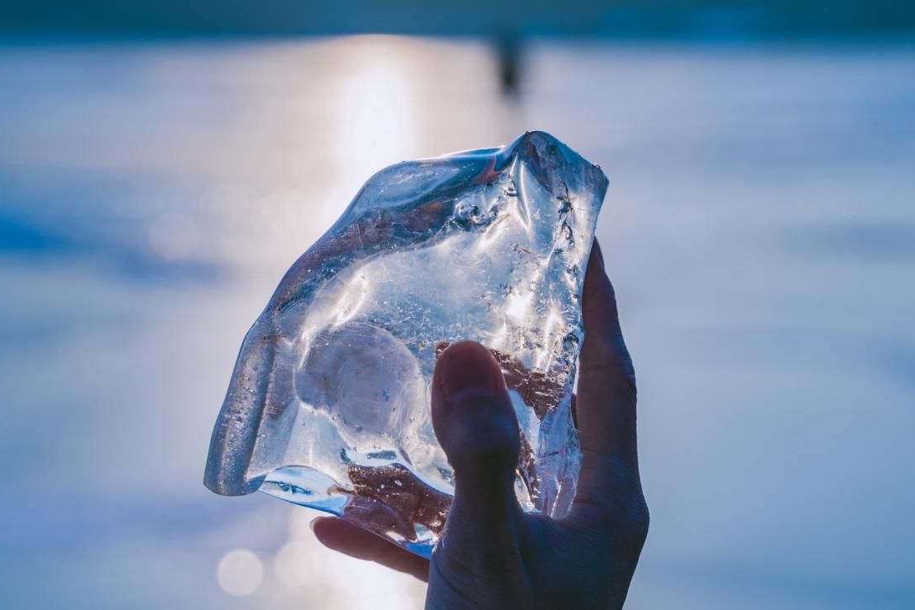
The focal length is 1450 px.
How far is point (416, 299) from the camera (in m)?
0.456
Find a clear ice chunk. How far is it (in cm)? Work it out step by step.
Location: (397, 327)
Edges: (276, 496), (579, 158)
Span in the image = sqrt((579 - 276)^2 + (496 - 158)^2) = 454 px
True span: about 14.5 cm
Depth = focal length * true span / span in the image = 1450 * 14.5 / 454 = 46.3 cm
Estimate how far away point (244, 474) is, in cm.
46.5
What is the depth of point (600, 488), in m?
0.433
